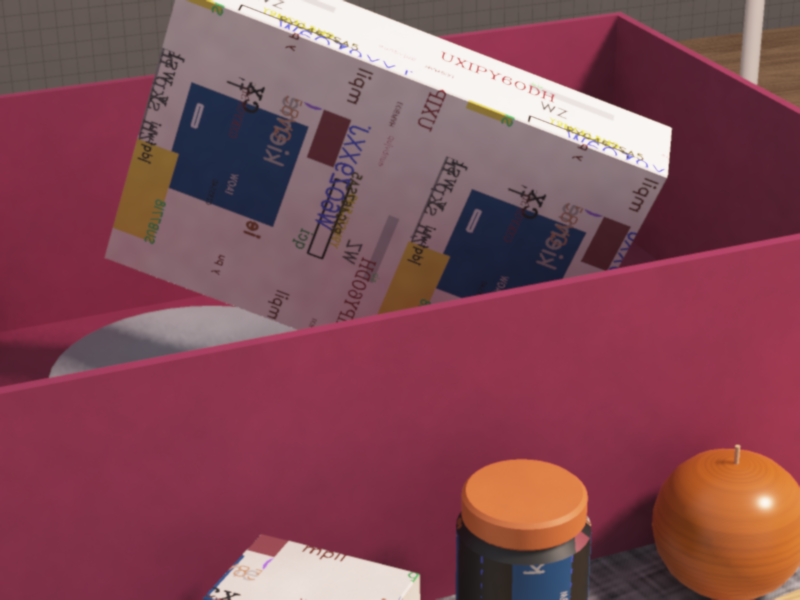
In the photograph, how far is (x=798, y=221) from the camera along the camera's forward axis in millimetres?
1057

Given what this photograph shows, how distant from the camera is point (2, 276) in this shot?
1129 millimetres

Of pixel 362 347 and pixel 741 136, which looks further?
pixel 741 136

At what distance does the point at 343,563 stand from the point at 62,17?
326.8 cm

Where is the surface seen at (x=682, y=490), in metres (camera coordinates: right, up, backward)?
(0.144, -0.097, -0.846)

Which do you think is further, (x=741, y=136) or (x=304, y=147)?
(x=741, y=136)

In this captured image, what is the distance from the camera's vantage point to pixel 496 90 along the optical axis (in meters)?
0.916

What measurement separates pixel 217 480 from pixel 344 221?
226mm

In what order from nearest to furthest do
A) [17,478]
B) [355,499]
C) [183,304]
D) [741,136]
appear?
[17,478] < [355,499] < [741,136] < [183,304]

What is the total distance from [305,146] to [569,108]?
0.150 meters

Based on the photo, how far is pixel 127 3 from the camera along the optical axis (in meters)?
3.887

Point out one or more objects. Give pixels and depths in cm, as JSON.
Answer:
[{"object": "jar", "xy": [523, 534], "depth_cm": 75.8}]

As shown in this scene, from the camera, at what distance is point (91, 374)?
2.433 feet

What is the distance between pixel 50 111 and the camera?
1.094 meters

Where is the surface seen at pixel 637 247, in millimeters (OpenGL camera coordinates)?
(180, 40, -1260)

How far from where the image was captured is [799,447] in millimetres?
927

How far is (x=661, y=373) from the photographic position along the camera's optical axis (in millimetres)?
866

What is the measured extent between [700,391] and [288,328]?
326 mm
